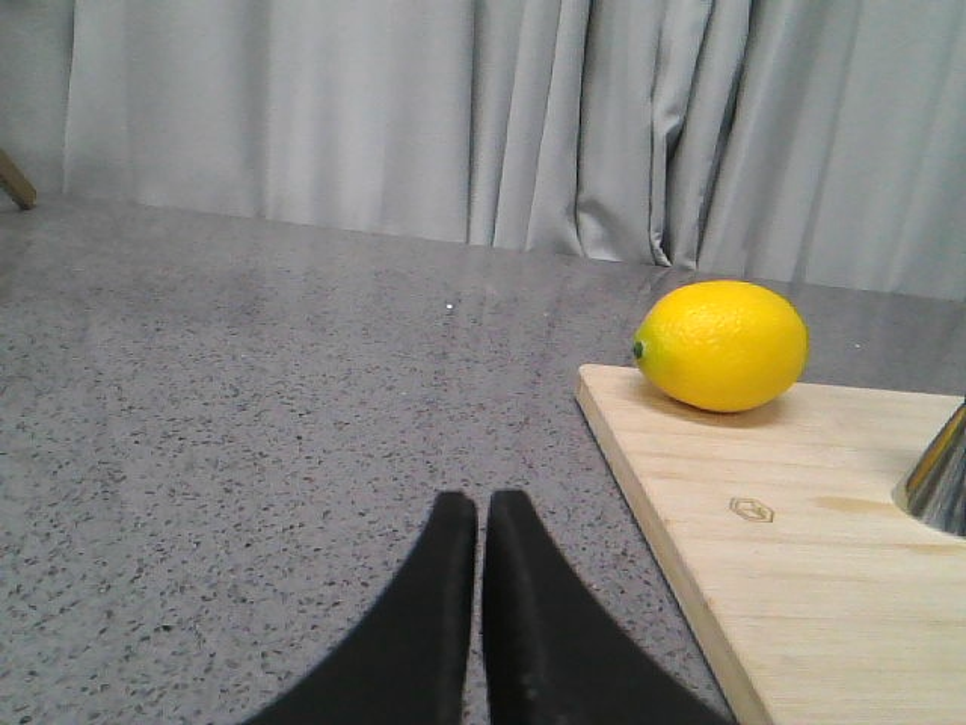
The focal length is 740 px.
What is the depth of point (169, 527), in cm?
27.0
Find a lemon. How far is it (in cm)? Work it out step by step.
Position in the image: (722, 343)
Endpoints: (634, 345), (806, 345)
Span in the image = 806 − 634 = 172 px
Actual span ≈ 8.3 cm
Distance from the camera = focal length × actual span / span in the image = 740 × 8.3 / 172 = 35.7 cm
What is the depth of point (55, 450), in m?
0.306
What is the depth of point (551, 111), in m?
0.680
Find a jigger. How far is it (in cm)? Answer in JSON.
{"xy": [933, 490], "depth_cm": 30.7}
